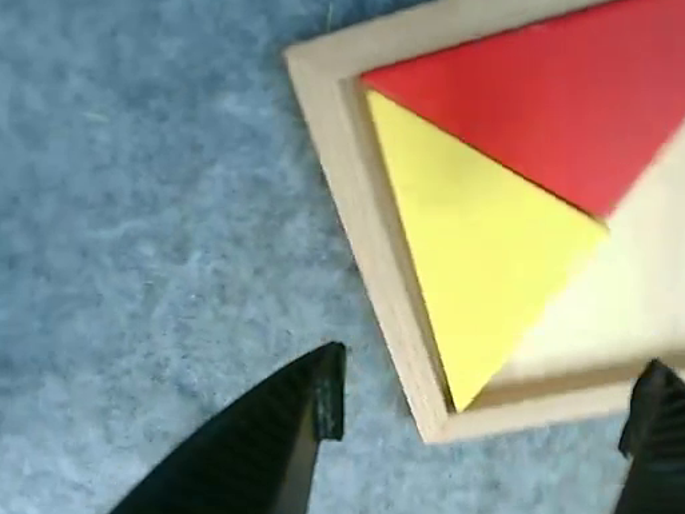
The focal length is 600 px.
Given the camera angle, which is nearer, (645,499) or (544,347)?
(645,499)

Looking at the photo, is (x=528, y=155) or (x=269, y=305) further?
(x=269, y=305)

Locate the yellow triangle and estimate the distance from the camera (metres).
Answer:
(481, 236), 0.149 metres

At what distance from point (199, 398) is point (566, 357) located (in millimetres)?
113

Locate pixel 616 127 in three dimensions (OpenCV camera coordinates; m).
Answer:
(0.061, -0.029, 0.129)

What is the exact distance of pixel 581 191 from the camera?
137 mm

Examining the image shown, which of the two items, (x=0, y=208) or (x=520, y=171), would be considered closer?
(x=520, y=171)

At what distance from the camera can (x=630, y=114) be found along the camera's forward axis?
0.127m

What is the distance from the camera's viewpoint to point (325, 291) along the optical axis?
17.2cm

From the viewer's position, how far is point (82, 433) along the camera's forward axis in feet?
0.678

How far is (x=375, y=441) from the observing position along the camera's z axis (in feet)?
0.639

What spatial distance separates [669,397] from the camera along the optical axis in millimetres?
102

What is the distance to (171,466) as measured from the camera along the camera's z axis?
0.090 metres

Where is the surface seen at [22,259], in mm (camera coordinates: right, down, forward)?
(-90, 1, 179)

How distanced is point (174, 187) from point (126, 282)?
35 millimetres

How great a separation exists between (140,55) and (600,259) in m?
0.125

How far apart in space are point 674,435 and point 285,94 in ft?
0.360

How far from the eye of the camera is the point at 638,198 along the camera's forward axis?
0.145 m
